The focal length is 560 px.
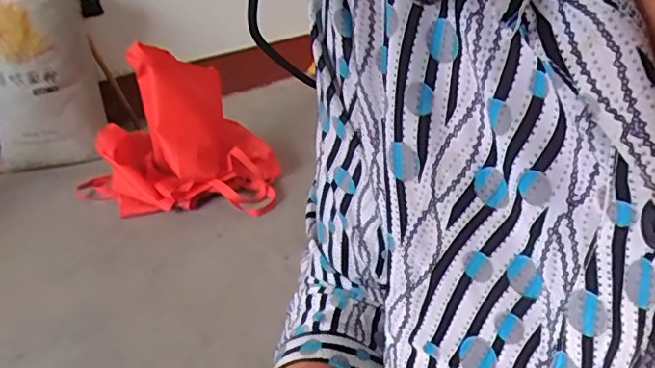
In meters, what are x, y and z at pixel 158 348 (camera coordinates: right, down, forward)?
(-0.323, 0.313, 1.073)

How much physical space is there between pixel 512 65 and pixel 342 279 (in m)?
0.187

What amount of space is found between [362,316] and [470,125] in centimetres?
16.5

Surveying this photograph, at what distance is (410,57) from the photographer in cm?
21.5

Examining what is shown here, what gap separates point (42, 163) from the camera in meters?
2.381

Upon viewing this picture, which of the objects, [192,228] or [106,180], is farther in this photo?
[106,180]

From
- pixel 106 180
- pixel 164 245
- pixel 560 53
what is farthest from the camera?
pixel 106 180

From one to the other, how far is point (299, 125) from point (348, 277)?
1.722 metres

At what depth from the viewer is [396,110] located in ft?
0.731

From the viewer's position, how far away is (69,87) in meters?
2.033

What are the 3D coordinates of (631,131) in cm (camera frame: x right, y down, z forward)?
(8.1, -1.4, 15.1)

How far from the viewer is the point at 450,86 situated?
214mm

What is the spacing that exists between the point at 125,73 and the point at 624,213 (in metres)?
2.231

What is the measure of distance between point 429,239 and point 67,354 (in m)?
1.015

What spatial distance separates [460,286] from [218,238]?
1.242 metres

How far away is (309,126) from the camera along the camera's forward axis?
2065mm

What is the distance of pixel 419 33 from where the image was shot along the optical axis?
0.214 metres

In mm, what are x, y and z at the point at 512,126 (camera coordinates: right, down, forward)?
(63, -19, 190)

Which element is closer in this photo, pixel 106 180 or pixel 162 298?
pixel 162 298

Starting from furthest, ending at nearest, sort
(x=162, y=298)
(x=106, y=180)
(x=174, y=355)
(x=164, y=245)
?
(x=106, y=180) → (x=164, y=245) → (x=162, y=298) → (x=174, y=355)

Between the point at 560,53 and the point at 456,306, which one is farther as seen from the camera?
the point at 456,306

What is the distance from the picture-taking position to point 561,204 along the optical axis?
0.184 meters

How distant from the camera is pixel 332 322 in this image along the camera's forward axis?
1.073 ft
